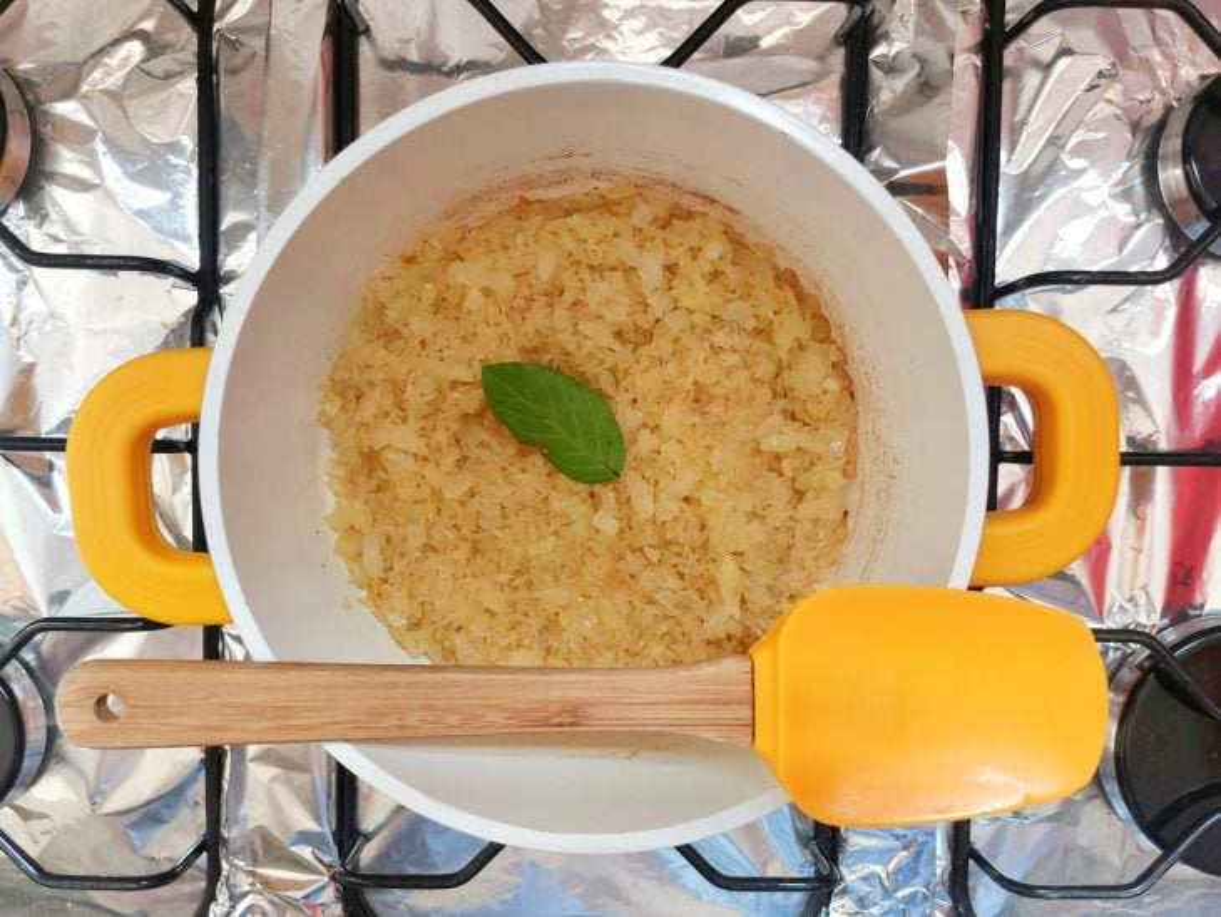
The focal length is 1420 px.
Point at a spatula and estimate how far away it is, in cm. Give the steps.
Pixel: (793, 703)
Opposite edges: (57, 703), (1103, 703)
Span in the image = 1103 - 57 = 1046 px
Physical span ≈ 29.6 cm
Distance from the camera = focal length · physical span / span in the image = 1420 · 29.6 / 1046 = 40.2 cm
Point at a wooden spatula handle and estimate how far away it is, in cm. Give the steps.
Pixel: (387, 701)
Opposite edges: (61, 706), (748, 696)
Span in the image = √((748 - 61)² + (706 - 696)²) = 687 px
Physical span ≈ 19.4 cm
Distance from the camera = focal length · physical span / span in the image = 1420 · 19.4 / 687 = 40.1 cm
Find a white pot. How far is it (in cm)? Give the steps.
Pixel: (412, 198)
Opposite edges: (77, 491), (1081, 348)
Span in the image = √((1081 - 77)² + (491 - 348)²) = 1014 px
Physical span ≈ 31.8 cm
Distance from the camera = focal length · physical span / span in the image = 1420 · 31.8 / 1014 = 44.5 cm
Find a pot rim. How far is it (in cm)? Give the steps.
Pixel: (500, 89)
Opposite edges: (347, 765), (755, 96)
Span in the image = √((755 - 347)² + (765 - 96)²) = 784 px
Physical span ≈ 23.0 cm
Distance from the camera = focal length · physical span / span in the image = 1420 · 23.0 / 784 = 41.7 cm
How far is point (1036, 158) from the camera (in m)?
0.53
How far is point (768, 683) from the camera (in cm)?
40.6
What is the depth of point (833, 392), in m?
0.51
